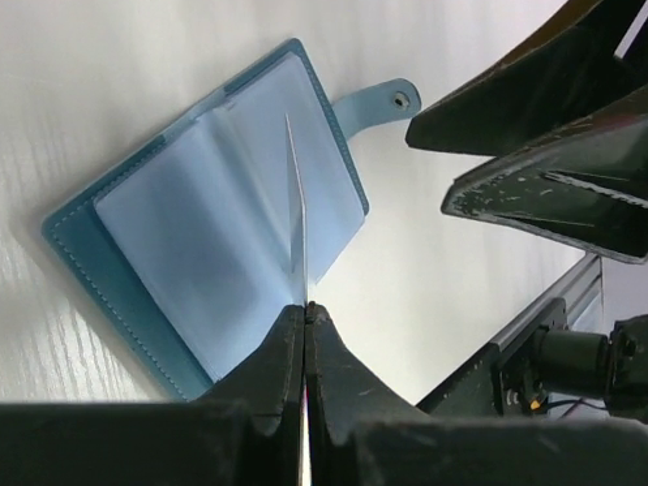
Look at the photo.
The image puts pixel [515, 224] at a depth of 19 cm.
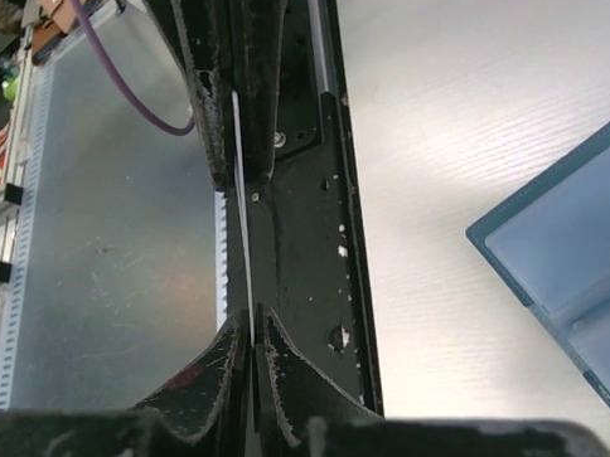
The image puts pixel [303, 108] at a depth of 42 cm.
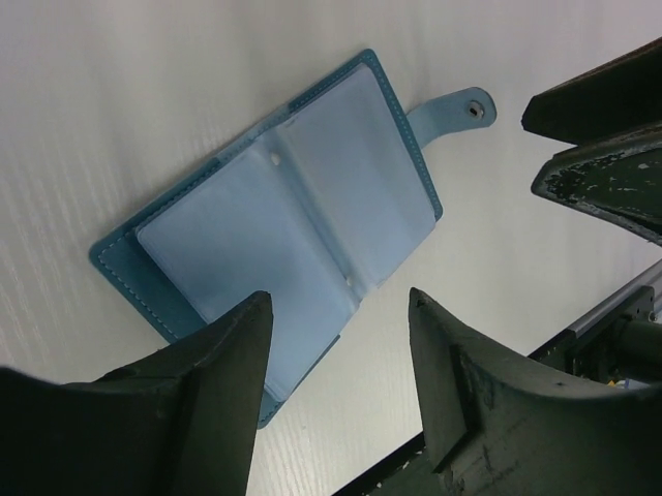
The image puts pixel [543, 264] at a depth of 33 cm.
